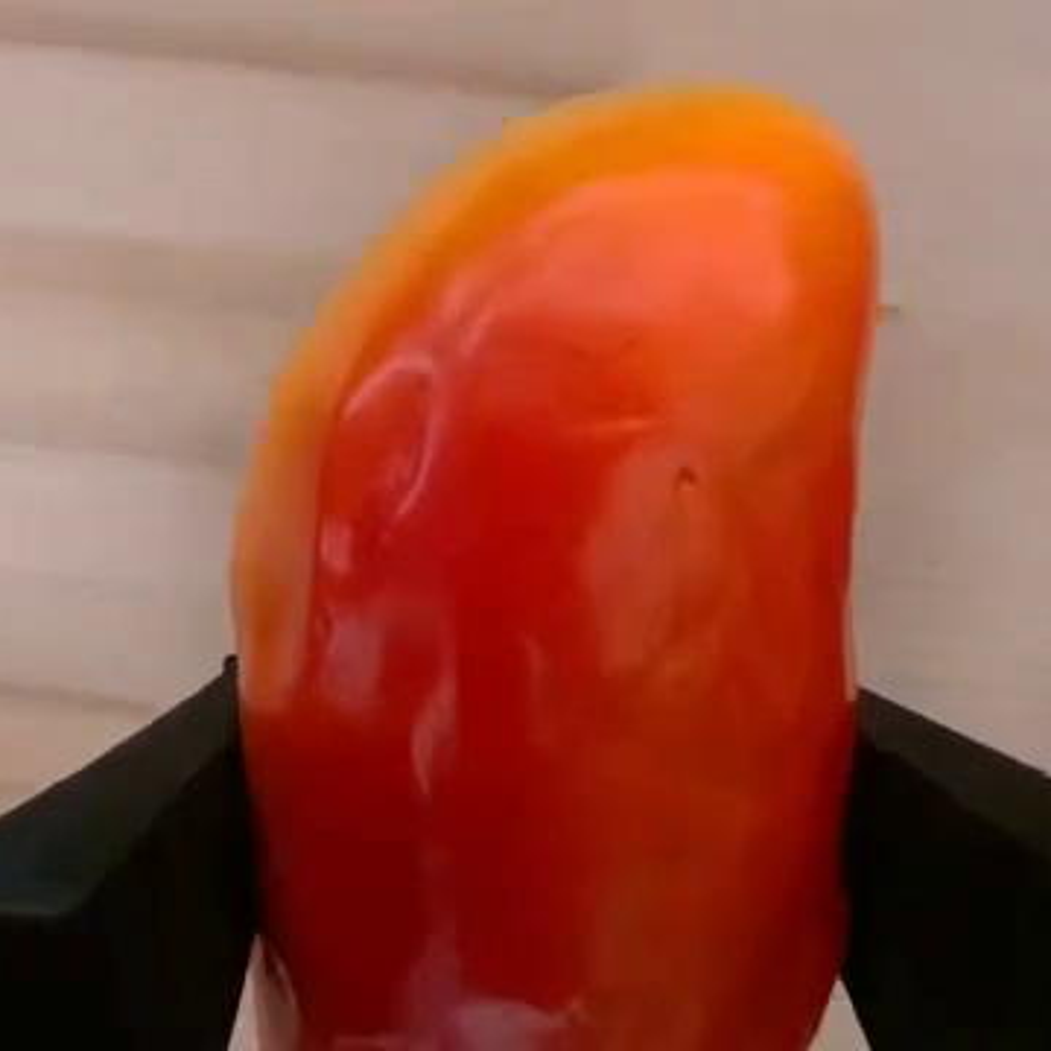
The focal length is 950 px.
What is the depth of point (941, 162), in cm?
11.7
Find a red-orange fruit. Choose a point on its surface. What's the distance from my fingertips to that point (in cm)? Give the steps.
Where the fingertips would meet: pixel (542, 691), depth: about 10.9 cm
Red-orange fruit: pixel (561, 585), depth: about 7.1 cm
Ahead = object depth - fingertip depth = 7.1 - 10.9 = -3.8 cm
Right of the fingertips: about -0.2 cm
Down from the fingertips: about -1.4 cm
Total distance = sqrt(ahead^2 + right^2 + down^2) = sqrt((-3.8)^2 + (-0.2)^2 + (-1.4)^2) = 4.1 cm
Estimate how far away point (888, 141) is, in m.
0.12
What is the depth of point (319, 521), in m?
0.08
